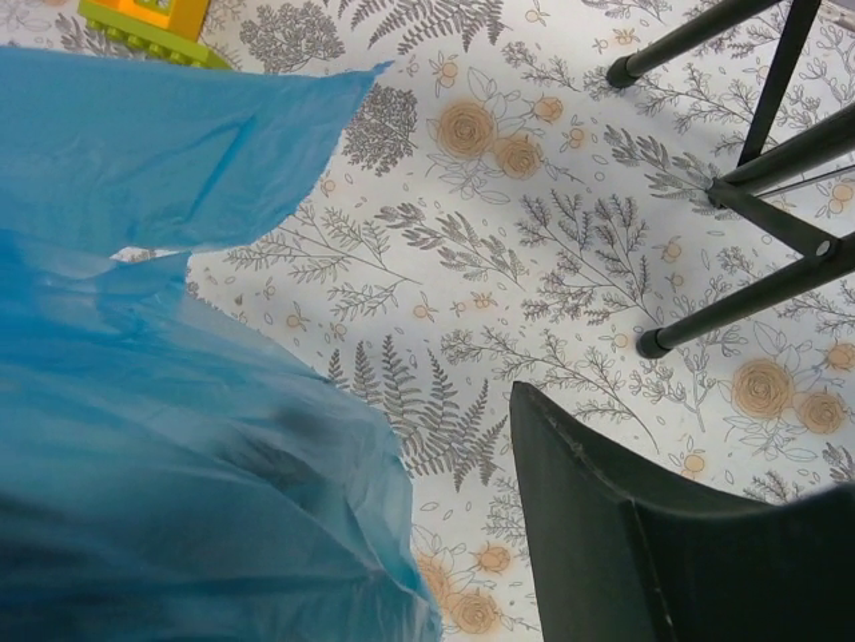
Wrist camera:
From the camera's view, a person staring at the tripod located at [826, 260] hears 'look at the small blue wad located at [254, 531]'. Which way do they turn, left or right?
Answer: Left.
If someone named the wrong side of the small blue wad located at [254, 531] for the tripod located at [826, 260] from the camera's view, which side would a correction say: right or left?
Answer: Right.
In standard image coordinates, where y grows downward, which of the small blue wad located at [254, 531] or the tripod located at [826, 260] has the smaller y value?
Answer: The tripod.
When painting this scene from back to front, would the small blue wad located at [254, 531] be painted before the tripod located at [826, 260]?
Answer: No.
